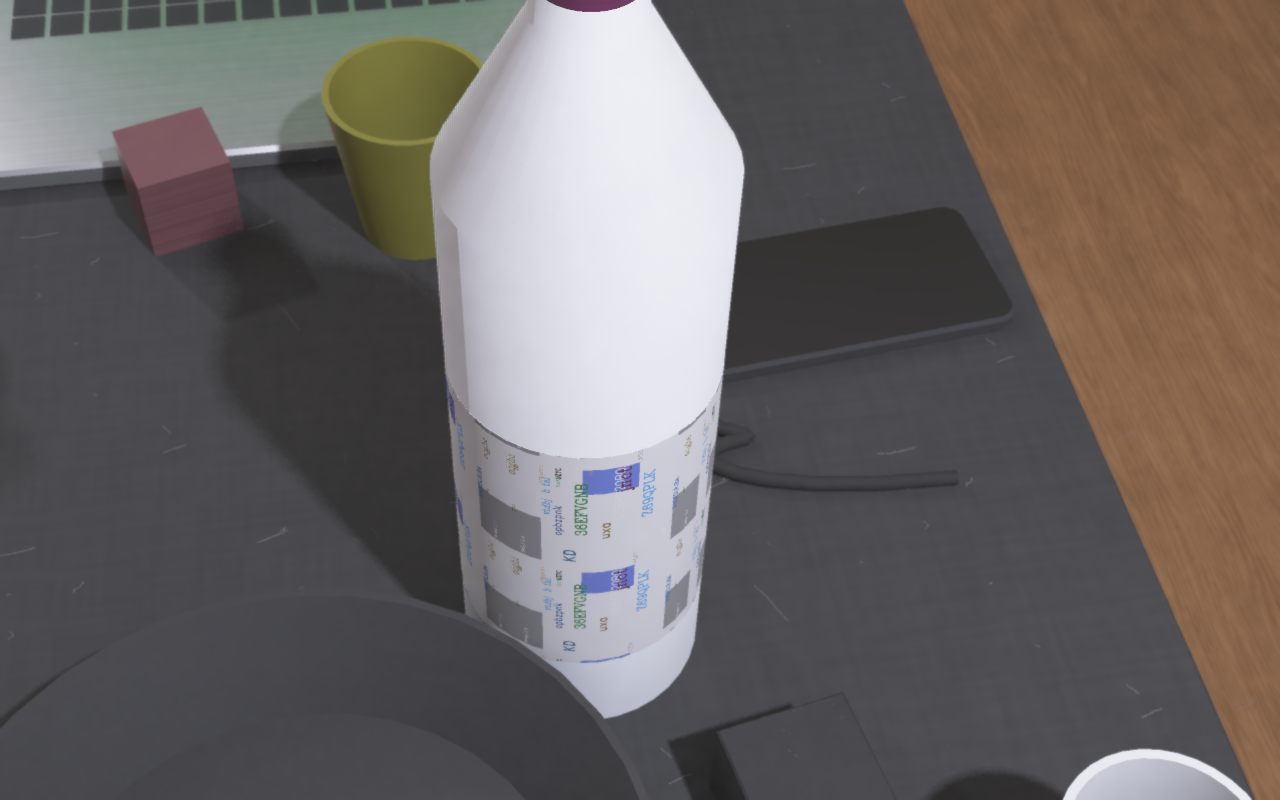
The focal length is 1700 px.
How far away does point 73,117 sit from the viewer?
81.4 centimetres

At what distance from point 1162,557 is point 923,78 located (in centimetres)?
69.8

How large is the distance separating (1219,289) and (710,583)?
112.5cm

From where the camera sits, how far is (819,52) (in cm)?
88.4

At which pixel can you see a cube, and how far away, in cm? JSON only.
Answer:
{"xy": [178, 181], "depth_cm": 74.7}

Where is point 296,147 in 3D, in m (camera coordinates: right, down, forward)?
(-0.163, -0.120, 0.807)

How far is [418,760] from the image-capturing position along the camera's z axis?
0.61 m

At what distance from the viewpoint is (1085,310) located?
1.62m

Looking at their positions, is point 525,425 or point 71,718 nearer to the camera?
point 525,425

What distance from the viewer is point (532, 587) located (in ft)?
1.85

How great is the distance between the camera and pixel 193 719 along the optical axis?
60.6 centimetres

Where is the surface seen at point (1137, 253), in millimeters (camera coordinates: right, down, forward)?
(489, -144, 1669)

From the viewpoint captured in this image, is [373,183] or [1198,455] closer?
[373,183]

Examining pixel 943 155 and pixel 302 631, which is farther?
pixel 943 155

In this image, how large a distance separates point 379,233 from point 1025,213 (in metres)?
1.07

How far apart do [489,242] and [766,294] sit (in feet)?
1.05

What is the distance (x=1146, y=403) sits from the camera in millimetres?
1543

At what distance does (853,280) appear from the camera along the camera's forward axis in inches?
30.12
